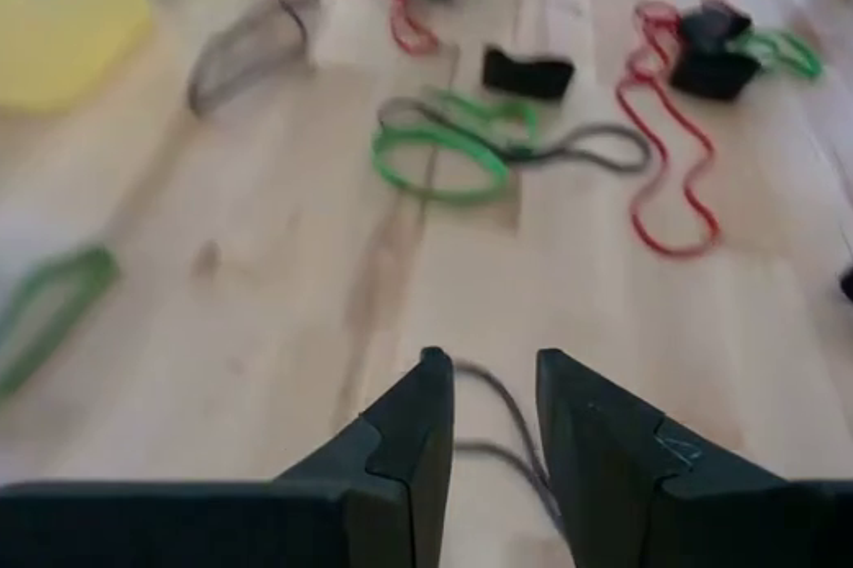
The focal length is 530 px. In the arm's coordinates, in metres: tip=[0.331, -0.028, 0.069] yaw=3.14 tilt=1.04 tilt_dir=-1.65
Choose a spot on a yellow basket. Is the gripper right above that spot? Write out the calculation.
Yellow basket: pixel (23, 36)
Where the gripper would land: (449, 491)
Error right in the picture ≈ -0.192 m
Error up in the picture ≈ 0.172 m
Picture right, in the arm's axes = (cos(yaw), sin(yaw)) = (cos(3.14), sin(3.14)) = (-1.000, 0.002)
Picture up, in the arm's axes = (-sin(yaw), cos(yaw)) = (-0.002, -1.000)
Move = error right × picture right + error up × picture up = -0.192 × (-1.000, 0.002) + 0.172 × (-0.002, -1.000) = (0.192, -0.172) m
Target = tip + move = (0.331, -0.028) + (0.192, -0.172) = (0.523, -0.200) m
Distance to move = √(0.192² + (-0.172)²) = 0.258 m
Lined up (within 0.02 m)? 0.258 ≥ 0.02, so no
